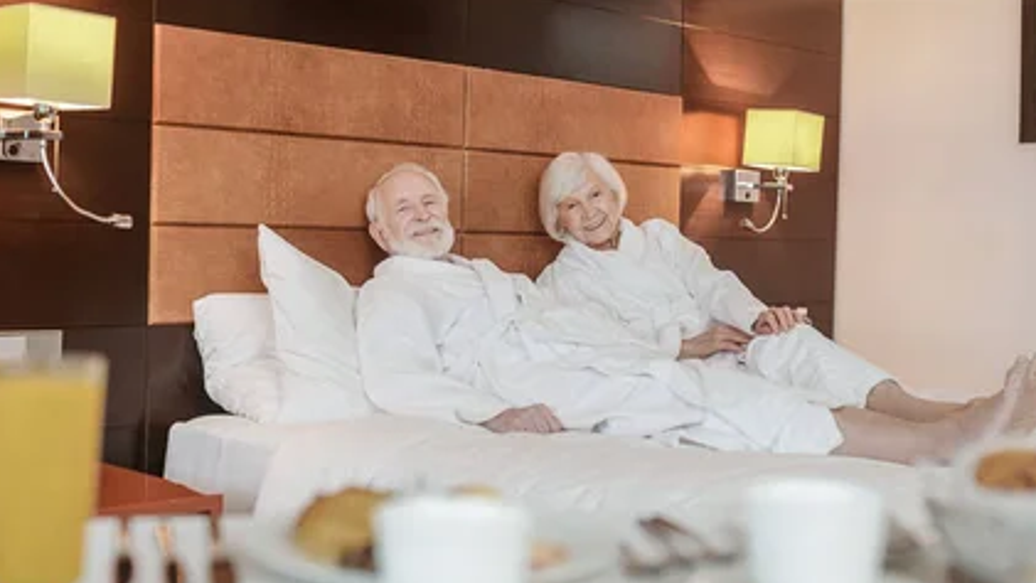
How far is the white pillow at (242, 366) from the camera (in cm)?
338.7
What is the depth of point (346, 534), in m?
1.083
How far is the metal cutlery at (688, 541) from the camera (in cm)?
116.8
